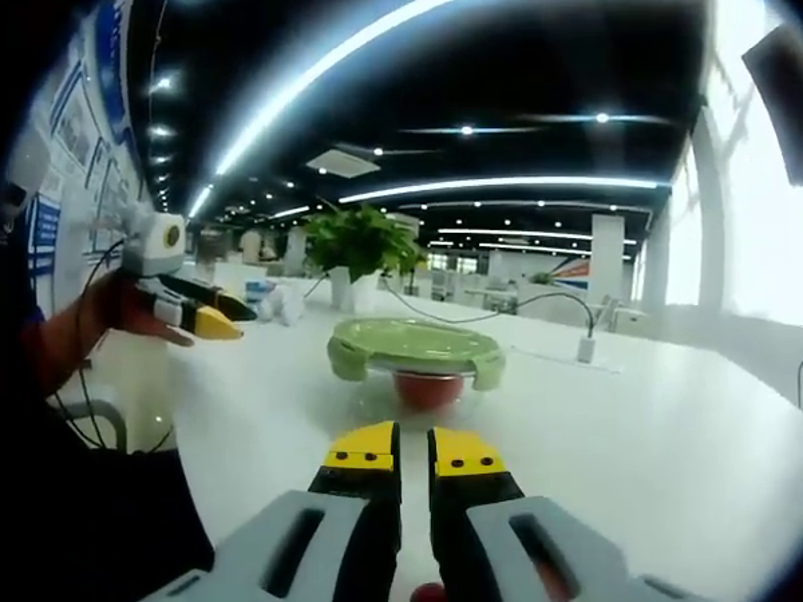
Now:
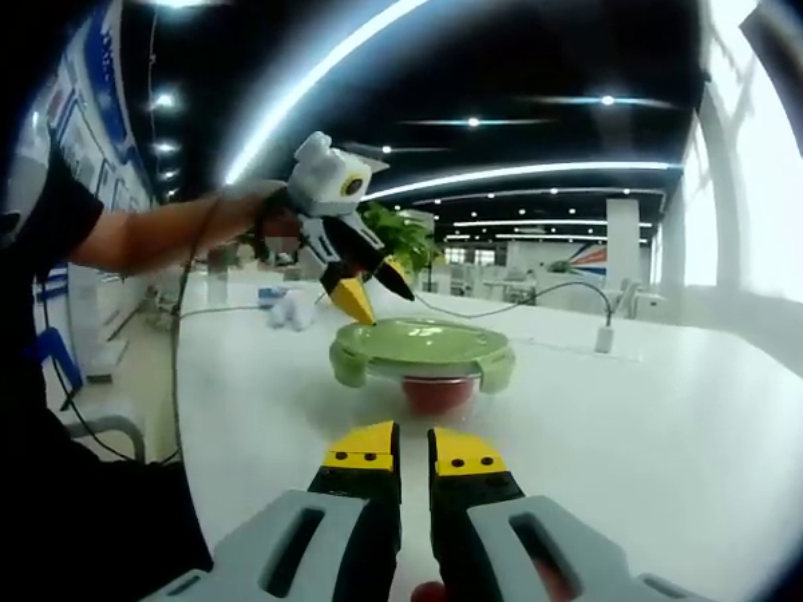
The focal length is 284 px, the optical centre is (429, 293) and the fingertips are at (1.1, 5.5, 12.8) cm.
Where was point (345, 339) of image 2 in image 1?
[343, 334]
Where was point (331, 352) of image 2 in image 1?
[329, 346]
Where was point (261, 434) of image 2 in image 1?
[256, 426]
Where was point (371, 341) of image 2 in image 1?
[369, 337]
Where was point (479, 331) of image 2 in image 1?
[469, 333]
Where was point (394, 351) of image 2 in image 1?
[392, 347]
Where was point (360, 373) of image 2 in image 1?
[360, 368]
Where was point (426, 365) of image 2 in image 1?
[423, 362]
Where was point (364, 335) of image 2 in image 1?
[362, 330]
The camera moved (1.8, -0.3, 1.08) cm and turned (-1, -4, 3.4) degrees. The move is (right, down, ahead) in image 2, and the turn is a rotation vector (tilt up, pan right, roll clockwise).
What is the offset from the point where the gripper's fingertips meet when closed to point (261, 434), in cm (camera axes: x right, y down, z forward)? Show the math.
Match in image 1: (256, 426)
Lens distortion: too large to triangulate
Estimated depth ≈ 18.5 cm
Right of the camera ≈ -14.1 cm
Down from the camera ≈ 11.7 cm
From the fingertips = (right, down, depth) - fingertips = (-14.1, 11.7, 18.5) - (1.1, 5.5, 12.8) = (-15.2, 6.2, 5.7) cm
Between the fingers? no
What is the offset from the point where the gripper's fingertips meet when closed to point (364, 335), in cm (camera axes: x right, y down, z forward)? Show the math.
Match in image 1: (362, 330)
Lens distortion: small
Corrected for the turn = (362, 330) rotated by (1, 4, -3.4) degrees = (385, 328)
Shift in x = 385 - 364 = 21 px
Pixels from centre = 385 - 429 = -44 px
Depth = (focal length * move right - pixels from centre * move ahead) / shift = (284 * 1.8 - (-44) * 1.08) / 21 = (511.2 - (-47.52)) / 21 = 558.72 / 21 = 26.6 cm
Right of the camera ≈ -6.3 cm
Down from the camera ≈ 4.0 cm
From the fingertips = (right, down, depth) - fingertips = (-6.3, 4.0, 26.6) - (1.1, 5.5, 12.8) = (-7.4, -1.5, 13.8) cm
Between the fingers? no
